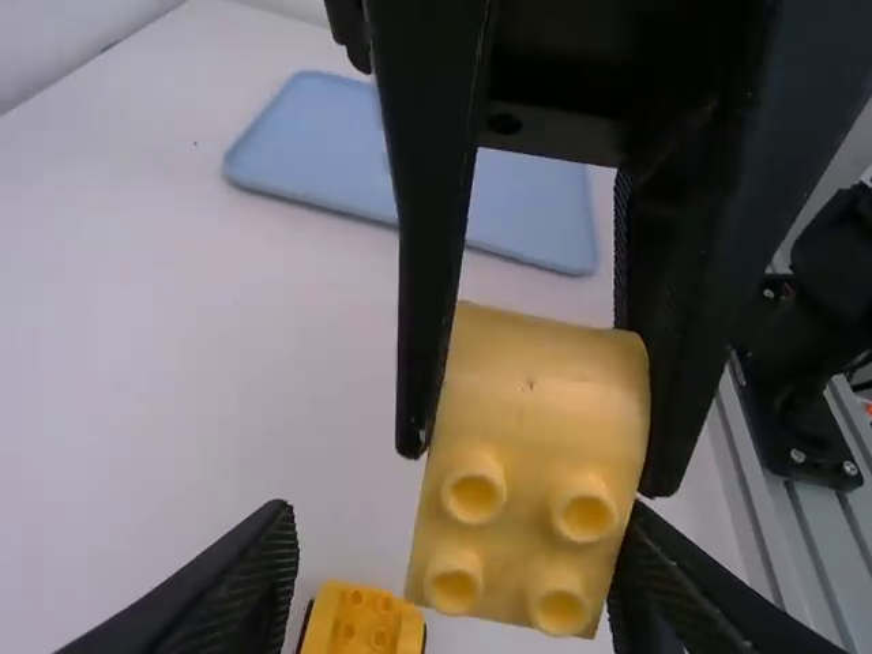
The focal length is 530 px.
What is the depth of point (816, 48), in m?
0.064
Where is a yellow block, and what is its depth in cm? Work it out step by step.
Position in the image: (538, 450)
Opposite edges: (503, 622), (562, 324)
Span in pixels = √((562 − 503)² + (622 − 324)²) = 304 px
True span ≈ 4.8 cm
Distance from the camera = focal length × true span / span in pixels = 530 × 4.8 / 304 = 8.4 cm
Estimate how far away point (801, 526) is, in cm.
37.3
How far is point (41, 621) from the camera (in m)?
0.250
